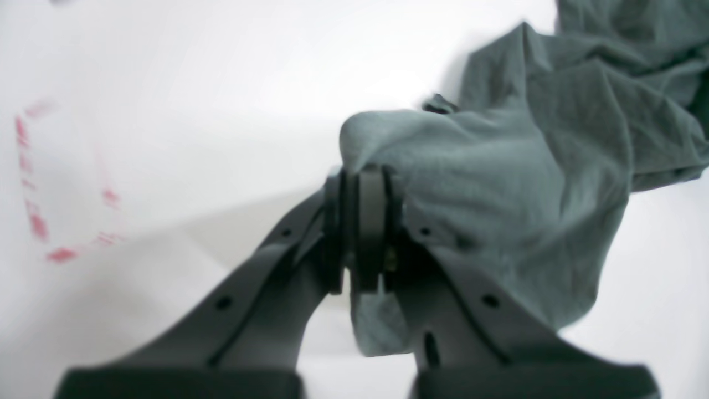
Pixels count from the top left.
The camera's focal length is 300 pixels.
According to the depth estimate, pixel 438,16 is 314 millimeters from the camera.
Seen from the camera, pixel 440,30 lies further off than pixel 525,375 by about 273 millimeters.
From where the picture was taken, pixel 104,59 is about 321 millimeters away.
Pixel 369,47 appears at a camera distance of 314 millimeters.
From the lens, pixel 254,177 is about 294 millimeters away.
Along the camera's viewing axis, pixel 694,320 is 267 millimeters out.
